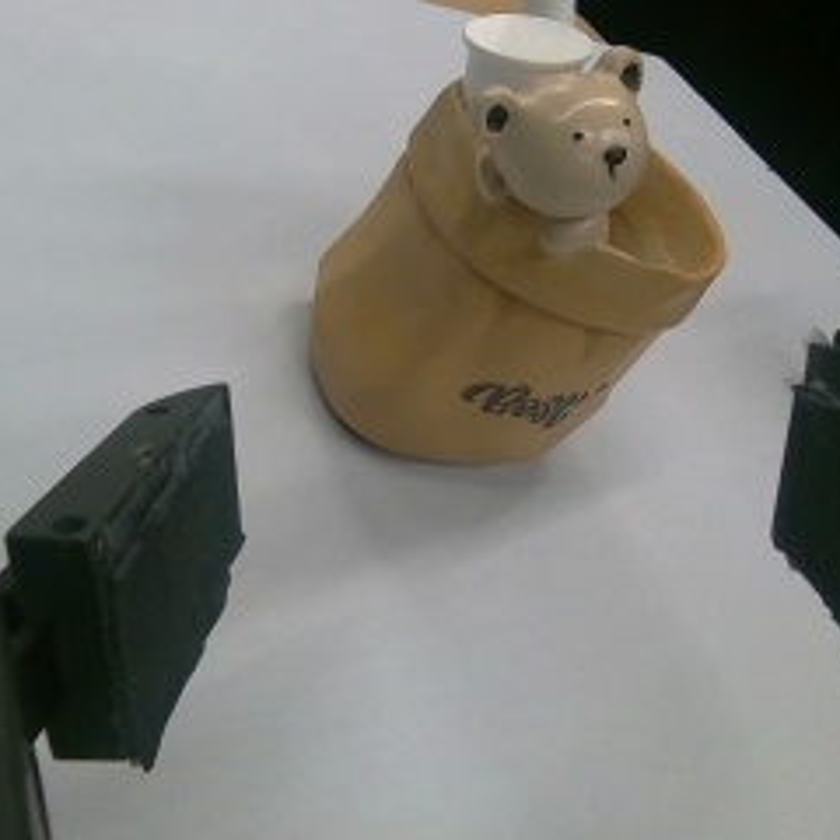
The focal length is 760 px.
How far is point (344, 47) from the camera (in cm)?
33.5
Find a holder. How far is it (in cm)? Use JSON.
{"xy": [512, 334], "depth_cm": 16.4}
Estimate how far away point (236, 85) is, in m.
0.273
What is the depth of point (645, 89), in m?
0.508
